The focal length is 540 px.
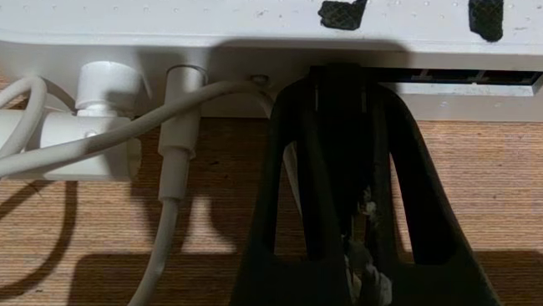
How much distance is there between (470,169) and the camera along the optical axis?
0.135 m

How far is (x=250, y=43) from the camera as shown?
0.105 m

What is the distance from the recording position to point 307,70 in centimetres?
11.5

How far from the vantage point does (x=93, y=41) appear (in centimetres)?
10.5

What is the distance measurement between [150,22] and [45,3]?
0.84 inches

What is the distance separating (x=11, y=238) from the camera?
0.421 ft

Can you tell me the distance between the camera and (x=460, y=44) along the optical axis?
0.343 ft

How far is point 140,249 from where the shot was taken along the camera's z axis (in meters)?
0.127

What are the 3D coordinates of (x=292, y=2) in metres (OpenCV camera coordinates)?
(0.004, -0.030, 0.106)

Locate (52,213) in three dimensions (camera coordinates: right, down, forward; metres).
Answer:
(-0.052, 0.014, 0.130)

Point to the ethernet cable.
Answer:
[137, 125]

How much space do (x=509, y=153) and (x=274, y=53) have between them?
0.229 ft

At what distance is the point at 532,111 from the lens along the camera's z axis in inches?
5.17

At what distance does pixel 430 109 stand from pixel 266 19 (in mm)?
51

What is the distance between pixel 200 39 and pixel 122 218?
49 millimetres
